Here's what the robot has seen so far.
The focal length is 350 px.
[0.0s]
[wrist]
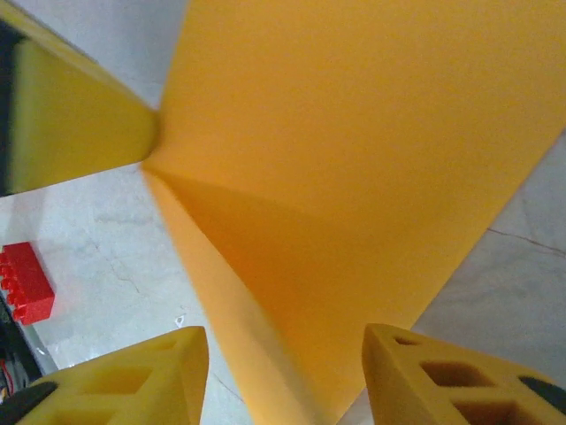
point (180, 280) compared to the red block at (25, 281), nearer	point (180, 280)
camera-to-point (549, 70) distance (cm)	7.6
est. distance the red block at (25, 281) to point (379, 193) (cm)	30.1
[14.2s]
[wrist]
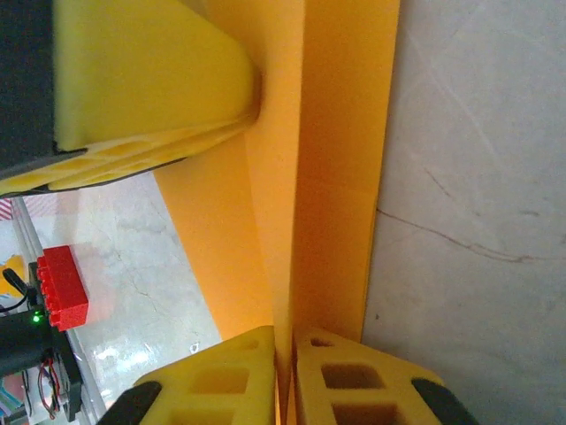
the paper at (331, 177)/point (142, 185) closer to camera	paper at (331, 177)
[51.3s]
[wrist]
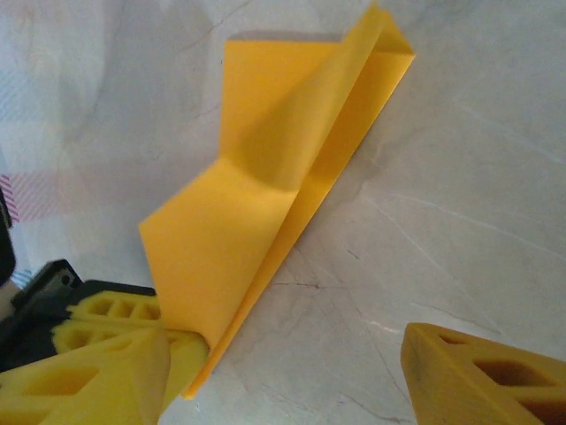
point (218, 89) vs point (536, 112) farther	point (218, 89)
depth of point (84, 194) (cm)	30.9
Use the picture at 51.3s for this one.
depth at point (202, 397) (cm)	22.8
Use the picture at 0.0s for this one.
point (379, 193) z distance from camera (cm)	10.2
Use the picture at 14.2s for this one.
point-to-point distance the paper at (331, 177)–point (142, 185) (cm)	12.2
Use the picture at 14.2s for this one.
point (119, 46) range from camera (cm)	5.9
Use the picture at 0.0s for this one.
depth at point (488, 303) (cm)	8.9
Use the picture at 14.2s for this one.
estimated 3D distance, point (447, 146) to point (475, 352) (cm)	3.9
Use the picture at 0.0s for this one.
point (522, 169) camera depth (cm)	8.1
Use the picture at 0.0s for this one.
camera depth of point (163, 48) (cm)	15.9
